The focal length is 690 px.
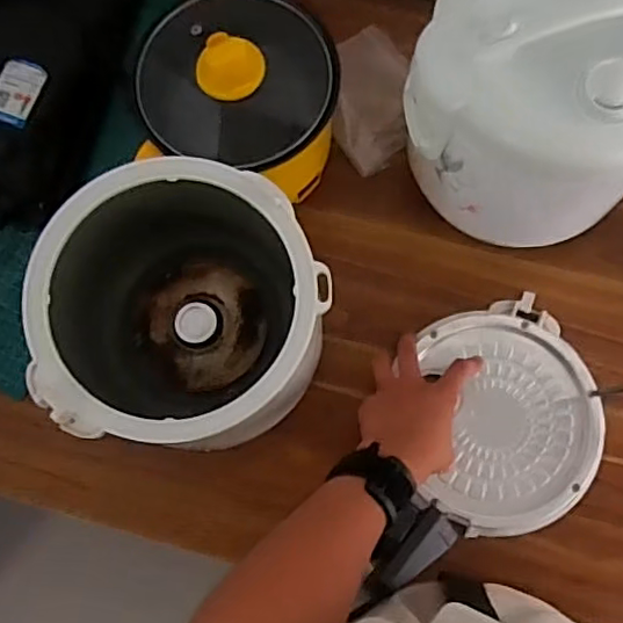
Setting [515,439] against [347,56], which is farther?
[347,56]

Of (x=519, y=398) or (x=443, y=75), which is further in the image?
(x=519, y=398)

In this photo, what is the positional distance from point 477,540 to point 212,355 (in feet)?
0.943

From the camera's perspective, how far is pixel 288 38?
694 mm

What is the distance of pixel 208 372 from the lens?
1.883 ft

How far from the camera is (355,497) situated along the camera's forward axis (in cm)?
44.1

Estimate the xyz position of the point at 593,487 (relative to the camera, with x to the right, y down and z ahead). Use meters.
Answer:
(0.258, 0.162, 0.623)

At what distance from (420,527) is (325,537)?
0.084 meters

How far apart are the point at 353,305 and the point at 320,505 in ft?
0.908

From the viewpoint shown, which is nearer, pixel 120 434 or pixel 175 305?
pixel 120 434

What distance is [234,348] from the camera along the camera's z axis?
0.579 m

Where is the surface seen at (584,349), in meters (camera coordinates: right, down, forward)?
(0.261, 0.037, 0.659)

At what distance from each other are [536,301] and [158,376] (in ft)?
1.176

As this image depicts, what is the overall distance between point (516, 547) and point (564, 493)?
6.4 cm

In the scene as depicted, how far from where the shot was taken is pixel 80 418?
470 millimetres

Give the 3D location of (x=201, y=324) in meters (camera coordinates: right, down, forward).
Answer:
(-0.093, 0.011, 0.576)

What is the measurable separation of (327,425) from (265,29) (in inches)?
15.56

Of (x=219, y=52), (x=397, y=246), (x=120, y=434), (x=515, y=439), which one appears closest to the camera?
(x=120, y=434)

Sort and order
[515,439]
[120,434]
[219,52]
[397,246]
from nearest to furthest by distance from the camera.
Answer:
[120,434] → [219,52] → [515,439] → [397,246]

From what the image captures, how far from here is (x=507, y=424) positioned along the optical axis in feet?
2.045

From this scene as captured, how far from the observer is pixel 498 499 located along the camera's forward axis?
1.984 feet

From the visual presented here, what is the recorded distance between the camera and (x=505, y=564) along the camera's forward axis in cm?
60.3

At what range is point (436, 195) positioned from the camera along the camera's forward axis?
62.5 cm
